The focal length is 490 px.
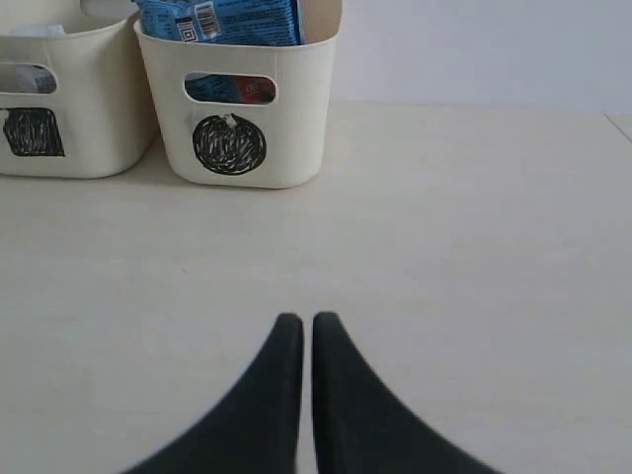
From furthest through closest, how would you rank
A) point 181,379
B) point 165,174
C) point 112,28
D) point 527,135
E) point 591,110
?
point 591,110
point 527,135
point 165,174
point 112,28
point 181,379

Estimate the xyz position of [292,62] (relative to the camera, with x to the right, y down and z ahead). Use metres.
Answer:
(-0.017, -0.123, 0.392)

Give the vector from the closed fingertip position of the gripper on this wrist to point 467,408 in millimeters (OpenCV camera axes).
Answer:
(92, 82, 172)

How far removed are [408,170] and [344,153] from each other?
7.4 centimetres

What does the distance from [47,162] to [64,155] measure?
2.1 cm

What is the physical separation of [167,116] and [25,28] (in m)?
0.26

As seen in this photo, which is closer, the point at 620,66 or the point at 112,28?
the point at 112,28

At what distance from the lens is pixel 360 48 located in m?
0.61

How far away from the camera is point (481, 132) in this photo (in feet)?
1.93

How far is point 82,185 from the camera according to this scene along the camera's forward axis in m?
0.47

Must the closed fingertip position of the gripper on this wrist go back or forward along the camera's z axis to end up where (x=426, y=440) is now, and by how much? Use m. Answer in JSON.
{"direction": "back", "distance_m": 0.053}

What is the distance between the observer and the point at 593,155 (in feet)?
1.80

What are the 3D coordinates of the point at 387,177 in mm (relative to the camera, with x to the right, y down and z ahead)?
(76, -40, 501)

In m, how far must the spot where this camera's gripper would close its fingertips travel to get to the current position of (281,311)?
0.23

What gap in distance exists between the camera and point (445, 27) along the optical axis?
592 millimetres

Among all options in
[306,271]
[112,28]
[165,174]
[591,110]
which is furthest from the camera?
[591,110]

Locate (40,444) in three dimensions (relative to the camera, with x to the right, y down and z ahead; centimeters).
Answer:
(-14.9, 12.5, 26.8)

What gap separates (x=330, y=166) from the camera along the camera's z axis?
20.31 inches

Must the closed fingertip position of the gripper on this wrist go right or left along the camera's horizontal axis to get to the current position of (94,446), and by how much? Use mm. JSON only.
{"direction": "left", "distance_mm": 120}

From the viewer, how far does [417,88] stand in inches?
25.23

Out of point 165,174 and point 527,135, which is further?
point 527,135

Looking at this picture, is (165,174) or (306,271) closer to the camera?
(306,271)

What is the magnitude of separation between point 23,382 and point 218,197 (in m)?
0.22

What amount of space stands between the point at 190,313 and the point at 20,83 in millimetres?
255

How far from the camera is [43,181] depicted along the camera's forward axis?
478 mm

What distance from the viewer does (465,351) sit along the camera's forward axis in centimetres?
32.6

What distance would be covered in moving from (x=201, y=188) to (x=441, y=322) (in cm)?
26.1
